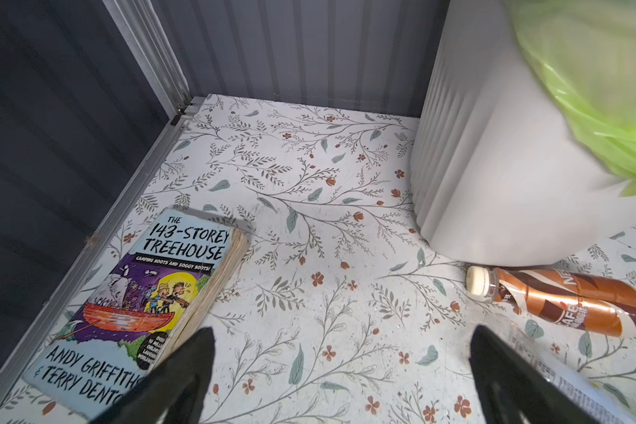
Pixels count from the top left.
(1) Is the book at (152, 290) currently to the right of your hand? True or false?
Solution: false
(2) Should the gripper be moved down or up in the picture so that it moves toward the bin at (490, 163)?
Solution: up
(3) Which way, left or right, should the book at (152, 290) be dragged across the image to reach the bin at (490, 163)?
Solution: right
